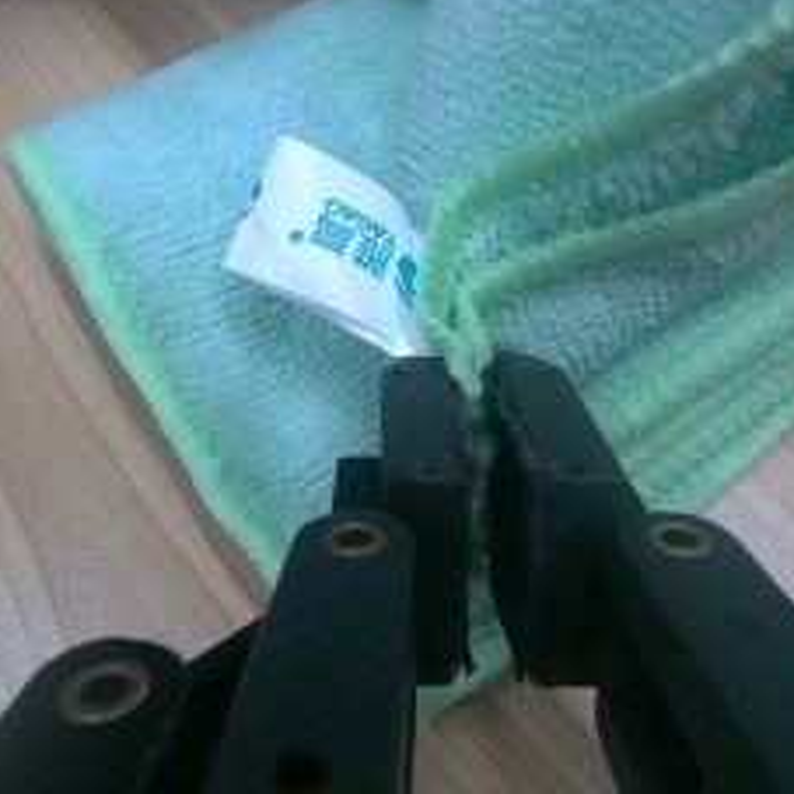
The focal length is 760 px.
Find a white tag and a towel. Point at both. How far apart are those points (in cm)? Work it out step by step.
White tag: pixel (327, 243), depth ≈ 9.6 cm
Towel: pixel (631, 120), depth ≈ 8.7 cm
Gap across the image ≈ 3.8 cm
Depth gap = 9.6 - 8.7 = 0.9 cm
Total distance = √(gap across the image² + depth gap²) = √(3.8² + 0.9²) = 3.9 cm
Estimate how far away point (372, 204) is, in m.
0.100
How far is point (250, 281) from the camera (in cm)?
10.5
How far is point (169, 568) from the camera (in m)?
0.118
